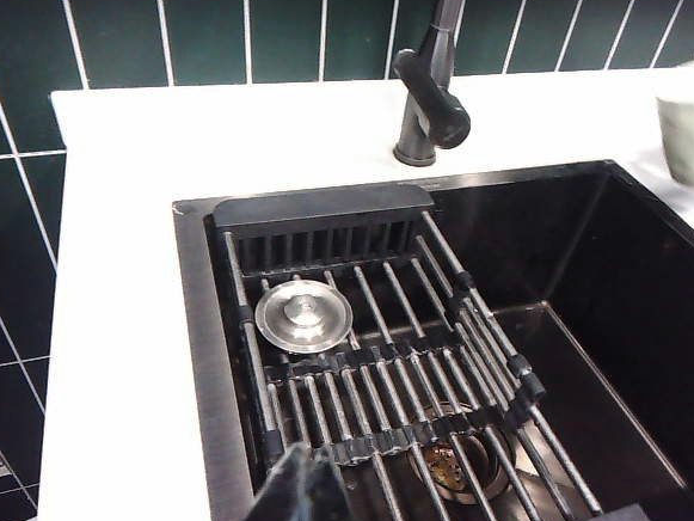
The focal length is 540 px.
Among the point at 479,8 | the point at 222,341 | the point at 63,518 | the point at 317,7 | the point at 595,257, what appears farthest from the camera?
the point at 595,257

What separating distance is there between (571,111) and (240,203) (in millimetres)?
470

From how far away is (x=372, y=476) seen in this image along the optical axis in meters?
0.42

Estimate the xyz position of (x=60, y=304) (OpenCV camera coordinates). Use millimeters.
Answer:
(-204, 31, 396)

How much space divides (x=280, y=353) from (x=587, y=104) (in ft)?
1.74

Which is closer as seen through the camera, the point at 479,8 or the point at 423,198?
the point at 423,198

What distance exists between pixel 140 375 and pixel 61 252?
14.1cm

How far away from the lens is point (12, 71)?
49.1 centimetres

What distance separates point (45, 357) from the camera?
0.73 meters

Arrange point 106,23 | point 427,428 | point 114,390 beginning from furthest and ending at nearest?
point 106,23
point 427,428
point 114,390

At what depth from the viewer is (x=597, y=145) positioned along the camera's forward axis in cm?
67.0

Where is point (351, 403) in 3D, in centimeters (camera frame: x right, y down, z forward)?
(0.4, 11.5, 43.9)

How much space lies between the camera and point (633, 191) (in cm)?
58.4

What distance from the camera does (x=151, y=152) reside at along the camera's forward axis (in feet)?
1.82

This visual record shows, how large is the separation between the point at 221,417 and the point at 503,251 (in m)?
0.42

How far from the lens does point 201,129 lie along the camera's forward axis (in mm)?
572

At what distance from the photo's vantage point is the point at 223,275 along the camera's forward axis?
45.9cm

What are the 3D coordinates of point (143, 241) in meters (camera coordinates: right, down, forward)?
(-0.167, -0.015, 0.454)

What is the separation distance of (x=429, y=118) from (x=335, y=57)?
14.9cm

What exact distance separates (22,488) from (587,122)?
1.01 metres

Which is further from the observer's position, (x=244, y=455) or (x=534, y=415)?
(x=534, y=415)

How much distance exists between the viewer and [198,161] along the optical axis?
0.55 m
